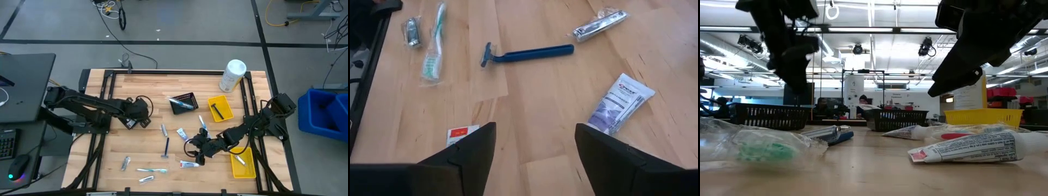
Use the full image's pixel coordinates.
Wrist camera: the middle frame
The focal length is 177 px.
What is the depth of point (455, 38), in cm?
26.7
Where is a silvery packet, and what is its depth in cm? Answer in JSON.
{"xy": [600, 24], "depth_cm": 22.0}
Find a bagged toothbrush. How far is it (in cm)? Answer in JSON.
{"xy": [434, 51], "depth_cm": 25.3}
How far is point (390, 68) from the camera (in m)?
0.259
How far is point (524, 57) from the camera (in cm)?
22.3
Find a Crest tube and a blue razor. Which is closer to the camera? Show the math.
Crest tube: pixel (619, 101), depth ≈ 16.8 cm
Blue razor: pixel (527, 53), depth ≈ 22.1 cm
Compare the depths: 16.8 < 22.1
Closer to the camera: Crest tube
